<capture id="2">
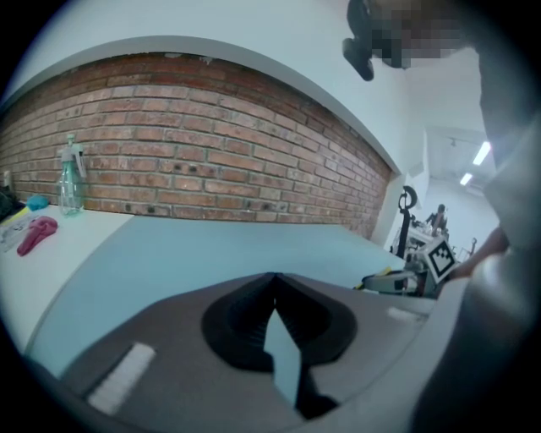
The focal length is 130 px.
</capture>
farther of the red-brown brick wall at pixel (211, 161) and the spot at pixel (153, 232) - the red-brown brick wall at pixel (211, 161)
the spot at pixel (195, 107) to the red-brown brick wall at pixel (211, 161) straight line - 217 mm
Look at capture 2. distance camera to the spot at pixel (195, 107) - 347 mm
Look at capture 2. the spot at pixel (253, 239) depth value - 467 mm
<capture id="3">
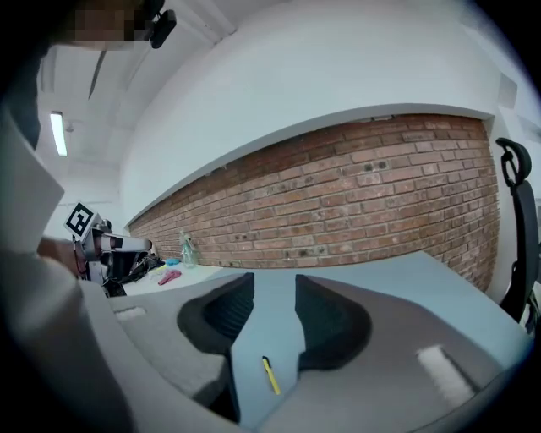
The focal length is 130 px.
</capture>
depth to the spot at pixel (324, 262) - 598 mm
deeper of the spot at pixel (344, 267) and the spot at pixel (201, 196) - the spot at pixel (201, 196)
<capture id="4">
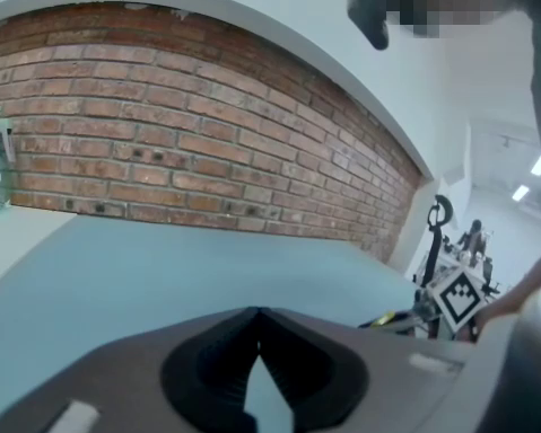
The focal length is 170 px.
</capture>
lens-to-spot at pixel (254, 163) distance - 567 mm
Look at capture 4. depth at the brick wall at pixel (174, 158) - 443 mm
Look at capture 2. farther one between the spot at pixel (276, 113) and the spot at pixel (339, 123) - the spot at pixel (339, 123)
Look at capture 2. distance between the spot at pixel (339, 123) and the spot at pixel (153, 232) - 1049 mm
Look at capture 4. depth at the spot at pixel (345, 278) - 497 mm
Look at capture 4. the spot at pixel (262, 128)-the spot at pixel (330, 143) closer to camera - the spot at pixel (262, 128)
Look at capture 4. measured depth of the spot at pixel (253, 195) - 602 mm
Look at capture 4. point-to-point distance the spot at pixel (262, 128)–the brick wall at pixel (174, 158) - 296 mm
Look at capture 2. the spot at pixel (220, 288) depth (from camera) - 75 mm
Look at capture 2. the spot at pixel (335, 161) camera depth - 709 mm
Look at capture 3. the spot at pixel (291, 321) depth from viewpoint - 322 mm
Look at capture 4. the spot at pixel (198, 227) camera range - 539 mm
